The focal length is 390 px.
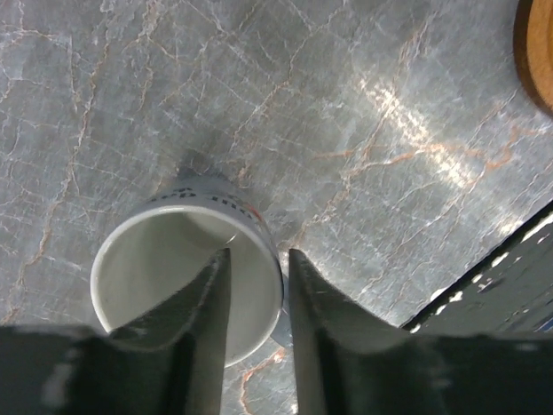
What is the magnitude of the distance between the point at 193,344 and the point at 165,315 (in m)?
0.02

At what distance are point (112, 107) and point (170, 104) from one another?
0.03 metres

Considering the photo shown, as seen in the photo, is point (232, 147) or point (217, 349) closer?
point (217, 349)

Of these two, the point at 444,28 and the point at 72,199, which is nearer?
the point at 444,28

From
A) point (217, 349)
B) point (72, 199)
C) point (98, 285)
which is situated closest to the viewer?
point (217, 349)

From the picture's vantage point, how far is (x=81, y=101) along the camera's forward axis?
198 millimetres

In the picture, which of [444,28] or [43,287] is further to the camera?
[43,287]

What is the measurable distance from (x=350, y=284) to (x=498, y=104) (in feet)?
0.42

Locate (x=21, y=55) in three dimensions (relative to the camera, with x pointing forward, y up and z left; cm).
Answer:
(19.0, 7.7, 12.9)

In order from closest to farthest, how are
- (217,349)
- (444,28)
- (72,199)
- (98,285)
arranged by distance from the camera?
1. (217,349)
2. (98,285)
3. (444,28)
4. (72,199)

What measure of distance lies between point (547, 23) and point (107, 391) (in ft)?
0.76

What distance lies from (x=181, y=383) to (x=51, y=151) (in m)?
0.19

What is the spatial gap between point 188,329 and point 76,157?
0.556 feet

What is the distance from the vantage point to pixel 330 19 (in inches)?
7.49

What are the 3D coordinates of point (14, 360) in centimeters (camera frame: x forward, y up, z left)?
(3.1, -1.3, 2.2)

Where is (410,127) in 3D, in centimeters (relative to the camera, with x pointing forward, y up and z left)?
(20.7, 4.3, -7.1)

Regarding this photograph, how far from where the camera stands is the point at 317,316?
0.274ft

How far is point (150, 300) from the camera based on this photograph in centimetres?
15.7

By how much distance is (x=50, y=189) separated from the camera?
8.34 inches

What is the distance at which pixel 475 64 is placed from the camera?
7.83 inches

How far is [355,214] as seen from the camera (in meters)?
0.22

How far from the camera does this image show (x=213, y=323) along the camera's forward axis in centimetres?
9.7

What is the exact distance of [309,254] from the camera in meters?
0.23
